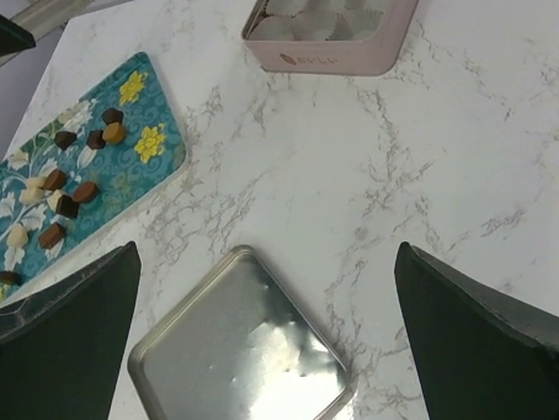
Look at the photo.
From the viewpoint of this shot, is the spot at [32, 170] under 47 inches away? Yes.
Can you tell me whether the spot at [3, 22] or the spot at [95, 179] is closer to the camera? The spot at [3, 22].
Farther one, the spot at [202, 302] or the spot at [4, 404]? The spot at [202, 302].
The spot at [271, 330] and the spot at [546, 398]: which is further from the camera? The spot at [271, 330].
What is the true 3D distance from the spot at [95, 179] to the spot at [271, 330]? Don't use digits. Fourteen inches.
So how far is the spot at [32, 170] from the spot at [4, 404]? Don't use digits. Thirty inches.
